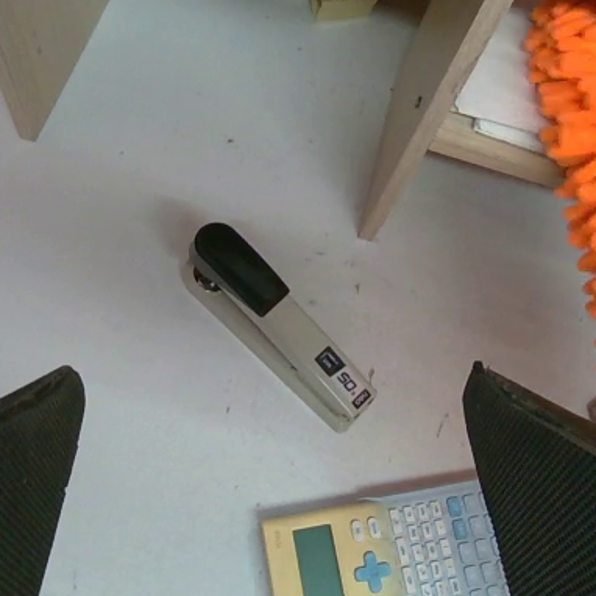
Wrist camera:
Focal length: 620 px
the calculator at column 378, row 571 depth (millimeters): 348
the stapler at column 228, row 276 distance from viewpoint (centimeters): 36.1
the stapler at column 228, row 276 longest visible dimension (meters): 0.143
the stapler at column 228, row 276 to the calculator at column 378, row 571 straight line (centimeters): 19.0
